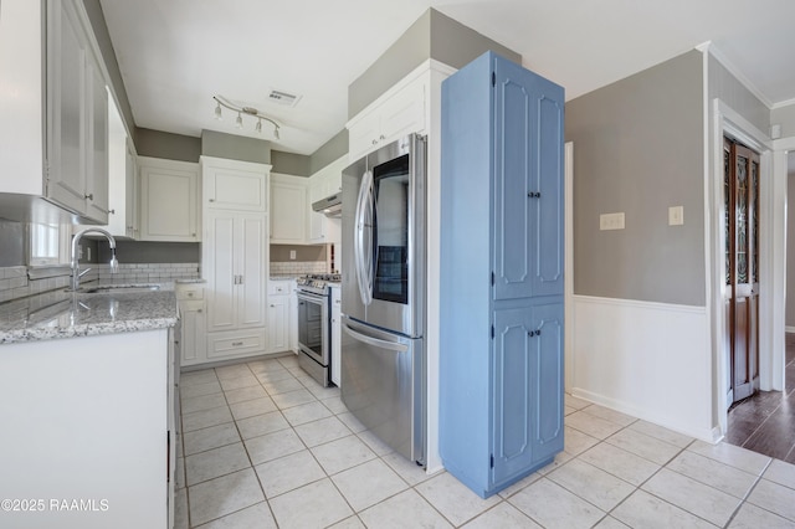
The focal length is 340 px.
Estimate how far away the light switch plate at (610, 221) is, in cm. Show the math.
Endpoints: (599, 222), (625, 220)
Physical span ≈ 20.0 cm
Span in pixels = sqrt((625 - 599)^2 + (222 - 220)^2) = 26 px
Distance = focal length * physical span / span in pixels = 340 * 20.0 / 26 = 261.5 cm
